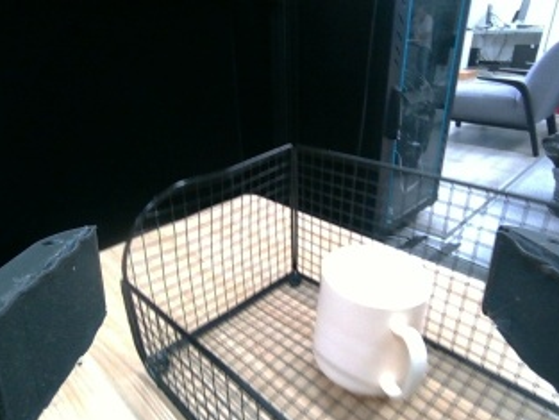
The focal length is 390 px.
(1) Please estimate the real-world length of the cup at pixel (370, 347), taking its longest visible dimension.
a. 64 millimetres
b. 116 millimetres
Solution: b
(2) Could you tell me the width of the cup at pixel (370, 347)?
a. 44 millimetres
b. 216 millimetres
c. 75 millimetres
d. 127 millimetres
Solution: c
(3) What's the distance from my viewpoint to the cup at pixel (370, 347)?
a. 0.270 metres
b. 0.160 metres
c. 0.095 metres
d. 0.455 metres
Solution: a
